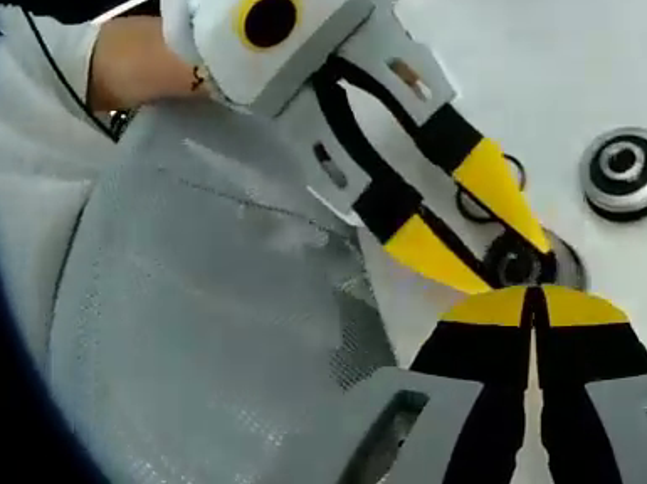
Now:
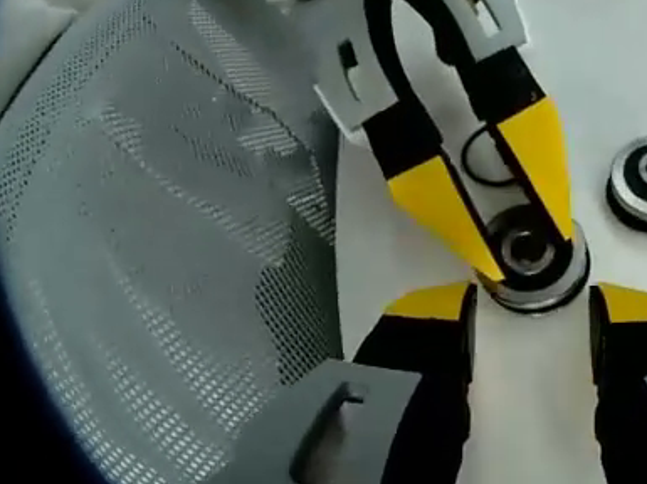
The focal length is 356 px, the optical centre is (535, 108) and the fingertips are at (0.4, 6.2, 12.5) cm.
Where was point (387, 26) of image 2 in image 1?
[347, 115]
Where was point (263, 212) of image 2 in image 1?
[315, 303]
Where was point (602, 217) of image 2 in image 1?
[585, 218]
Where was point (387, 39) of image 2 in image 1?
[350, 127]
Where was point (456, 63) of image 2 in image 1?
[408, 130]
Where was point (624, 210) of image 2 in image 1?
[600, 208]
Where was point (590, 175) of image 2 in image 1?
[565, 183]
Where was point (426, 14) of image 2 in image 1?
[375, 94]
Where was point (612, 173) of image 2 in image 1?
[582, 177]
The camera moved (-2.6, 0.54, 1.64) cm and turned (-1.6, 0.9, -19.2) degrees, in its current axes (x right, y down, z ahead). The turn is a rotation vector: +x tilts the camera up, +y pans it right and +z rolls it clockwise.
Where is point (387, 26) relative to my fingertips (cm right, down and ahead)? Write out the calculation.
Match in image 1: (347, 115)
Lens distortion: too large to triangulate
Depth by eye ≈ 13.7 cm
Right of the camera ≈ -6.2 cm
Down from the camera ≈ -3.5 cm
From the fingertips = (right, down, depth) - fingertips = (-6.2, -3.5, 13.7) - (0.4, 6.2, 12.5) = (-6.6, -9.7, 1.2) cm
If I closed now, would that point be between the fingertips? no
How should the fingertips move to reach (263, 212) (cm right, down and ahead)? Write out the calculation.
Match in image 1: (315, 303)
Lens distortion: too large to triangulate
Depth by eye ≈ 14.5 cm
Right of the camera ≈ -14.7 cm
Down from the camera ≈ 5.6 cm
From the fingertips = (right, down, depth) - fingertips = (-14.7, 5.6, 14.5) - (0.4, 6.2, 12.5) = (-15.1, -0.6, 2.0) cm
If I closed now, would that point be between the fingertips? no
